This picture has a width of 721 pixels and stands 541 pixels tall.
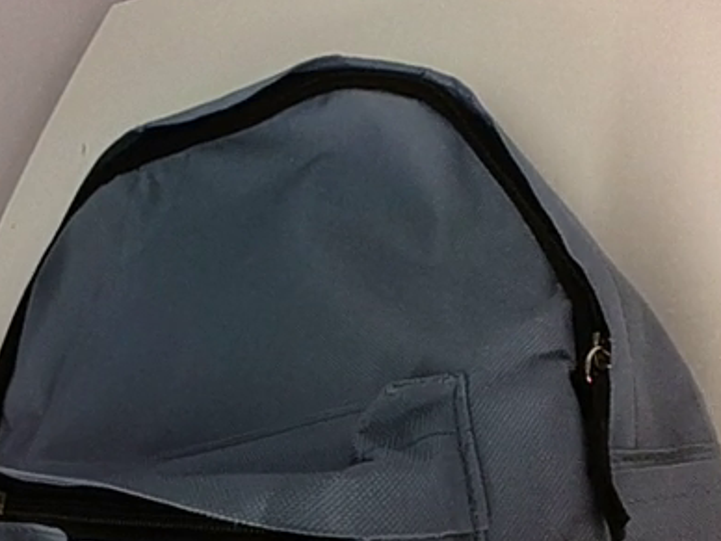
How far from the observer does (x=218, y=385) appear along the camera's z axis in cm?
25.0

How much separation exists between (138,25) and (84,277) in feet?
1.205

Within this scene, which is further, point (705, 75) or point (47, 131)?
point (47, 131)

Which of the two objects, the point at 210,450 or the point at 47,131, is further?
the point at 47,131

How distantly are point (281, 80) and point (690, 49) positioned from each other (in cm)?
22.0

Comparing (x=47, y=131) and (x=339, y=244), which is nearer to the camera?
(x=339, y=244)

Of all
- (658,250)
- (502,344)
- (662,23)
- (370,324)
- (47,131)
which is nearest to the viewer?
(502,344)

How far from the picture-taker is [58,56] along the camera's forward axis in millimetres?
596

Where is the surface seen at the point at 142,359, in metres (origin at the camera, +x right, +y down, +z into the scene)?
(-0.097, 0.039, 0.272)

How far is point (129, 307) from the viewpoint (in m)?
0.289

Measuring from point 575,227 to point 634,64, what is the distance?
0.169 metres

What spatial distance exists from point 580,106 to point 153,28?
41.3 centimetres

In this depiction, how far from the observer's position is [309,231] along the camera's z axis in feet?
0.851

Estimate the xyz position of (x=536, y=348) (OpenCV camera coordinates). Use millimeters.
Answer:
(54, 24, 191)

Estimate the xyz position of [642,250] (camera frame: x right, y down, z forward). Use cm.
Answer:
(12.8, -1.0, 27.4)

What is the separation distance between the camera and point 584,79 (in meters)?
0.326

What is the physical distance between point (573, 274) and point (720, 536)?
9.8 cm

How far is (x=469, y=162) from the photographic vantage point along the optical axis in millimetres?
235

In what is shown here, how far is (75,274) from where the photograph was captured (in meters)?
0.310

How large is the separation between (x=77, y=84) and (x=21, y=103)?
0.061 m

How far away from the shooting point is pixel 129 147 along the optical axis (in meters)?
0.315

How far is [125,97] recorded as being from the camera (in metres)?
0.519

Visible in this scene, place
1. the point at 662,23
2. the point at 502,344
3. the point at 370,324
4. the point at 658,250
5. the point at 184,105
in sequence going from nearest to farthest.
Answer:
the point at 502,344 < the point at 370,324 < the point at 658,250 < the point at 662,23 < the point at 184,105
